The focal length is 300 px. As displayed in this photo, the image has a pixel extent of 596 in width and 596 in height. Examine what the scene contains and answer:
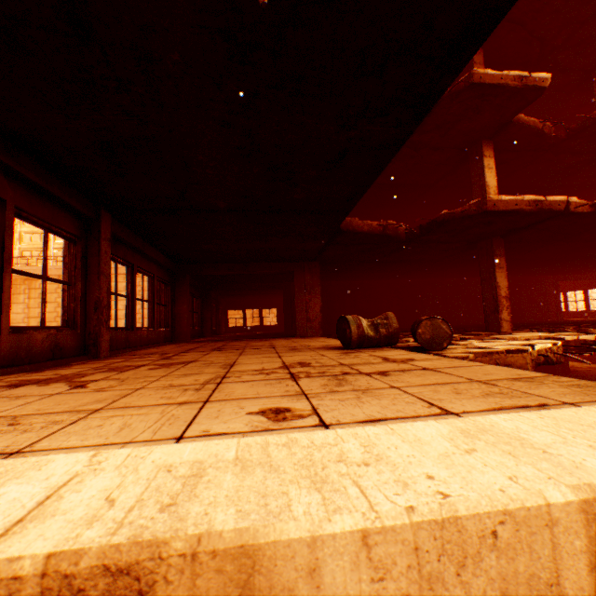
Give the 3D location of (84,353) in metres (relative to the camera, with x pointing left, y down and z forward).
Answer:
(3.53, 0.92, 4.92)

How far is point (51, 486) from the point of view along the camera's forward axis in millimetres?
668

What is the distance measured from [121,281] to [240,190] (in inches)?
1786

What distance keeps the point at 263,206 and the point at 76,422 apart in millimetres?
4819

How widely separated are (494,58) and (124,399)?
13.5 meters

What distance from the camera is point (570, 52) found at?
9633 millimetres

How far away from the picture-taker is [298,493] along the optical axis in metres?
0.60

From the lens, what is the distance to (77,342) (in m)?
4.75

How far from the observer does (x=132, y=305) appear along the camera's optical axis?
6.98 meters

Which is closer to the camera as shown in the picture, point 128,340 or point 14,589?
point 14,589

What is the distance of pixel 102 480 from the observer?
0.68 metres

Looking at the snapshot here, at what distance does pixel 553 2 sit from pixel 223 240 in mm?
10807

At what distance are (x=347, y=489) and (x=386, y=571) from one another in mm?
133

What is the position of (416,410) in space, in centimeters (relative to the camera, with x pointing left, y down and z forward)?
(-53, 50, 133)

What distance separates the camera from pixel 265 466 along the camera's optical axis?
720 mm

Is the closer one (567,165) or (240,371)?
(240,371)

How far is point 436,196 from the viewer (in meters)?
12.9

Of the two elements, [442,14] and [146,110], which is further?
[146,110]

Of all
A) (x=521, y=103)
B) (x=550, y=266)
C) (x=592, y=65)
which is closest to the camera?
(x=521, y=103)

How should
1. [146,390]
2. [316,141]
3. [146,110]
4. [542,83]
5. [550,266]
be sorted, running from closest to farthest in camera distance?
[146,390] → [146,110] → [316,141] → [542,83] → [550,266]

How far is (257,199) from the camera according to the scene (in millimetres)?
5301

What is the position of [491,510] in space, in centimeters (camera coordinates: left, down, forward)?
(-35, 39, 54)

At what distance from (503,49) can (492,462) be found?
13.2m
